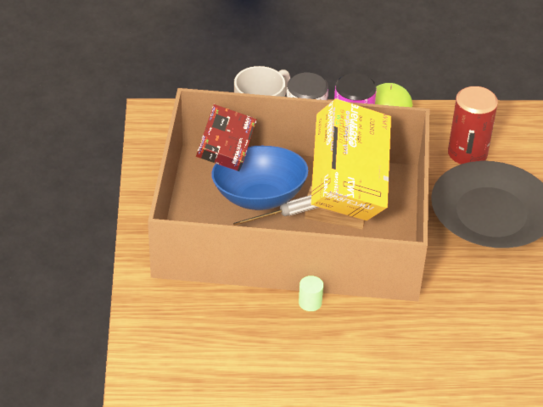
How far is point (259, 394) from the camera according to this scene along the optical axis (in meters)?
1.86

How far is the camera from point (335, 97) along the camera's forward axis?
7.088 feet

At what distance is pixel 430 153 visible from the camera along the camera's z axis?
2224 millimetres

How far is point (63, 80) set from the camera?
355.8 centimetres

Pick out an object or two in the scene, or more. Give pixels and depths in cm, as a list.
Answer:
- cylinder (310,293): 194.4 cm
- bowl (262,178): 210.0 cm

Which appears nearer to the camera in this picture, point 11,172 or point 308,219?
point 308,219

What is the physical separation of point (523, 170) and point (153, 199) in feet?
2.02

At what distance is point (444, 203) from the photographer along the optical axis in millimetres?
2122

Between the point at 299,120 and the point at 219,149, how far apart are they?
0.17 meters

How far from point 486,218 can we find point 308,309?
1.131 feet

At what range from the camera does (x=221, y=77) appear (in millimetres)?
3586

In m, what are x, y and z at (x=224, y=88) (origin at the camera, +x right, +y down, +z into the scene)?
(-0.124, -0.304, 3.554)

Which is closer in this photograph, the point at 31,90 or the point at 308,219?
the point at 308,219

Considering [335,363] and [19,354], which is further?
[19,354]

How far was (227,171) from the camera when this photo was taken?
208.4 centimetres

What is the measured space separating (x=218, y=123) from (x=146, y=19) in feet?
5.75

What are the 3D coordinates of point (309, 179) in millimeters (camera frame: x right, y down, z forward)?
(61, -39, 2167)

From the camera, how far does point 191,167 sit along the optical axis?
2179mm
